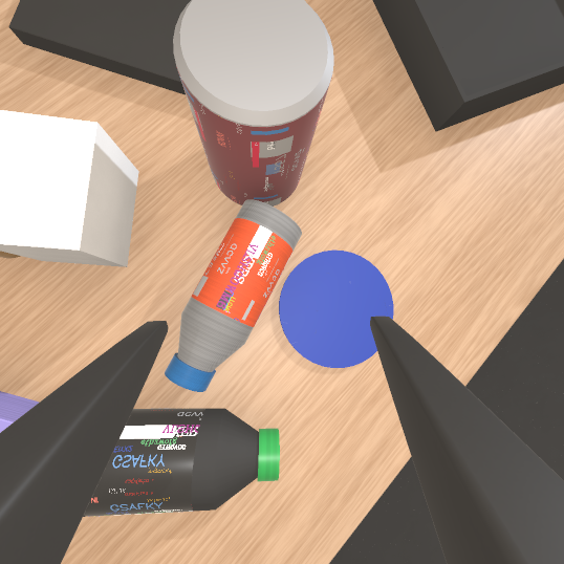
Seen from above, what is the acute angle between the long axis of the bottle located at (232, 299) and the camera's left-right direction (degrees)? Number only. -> 63
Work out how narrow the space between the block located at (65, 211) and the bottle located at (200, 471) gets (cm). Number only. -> 9.6
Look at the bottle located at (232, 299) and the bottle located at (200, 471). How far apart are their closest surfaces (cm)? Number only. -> 1.2
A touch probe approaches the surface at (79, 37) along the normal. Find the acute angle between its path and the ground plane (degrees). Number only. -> 90
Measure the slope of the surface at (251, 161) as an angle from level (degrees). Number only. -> 90
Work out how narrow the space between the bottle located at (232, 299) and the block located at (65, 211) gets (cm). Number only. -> 5.9
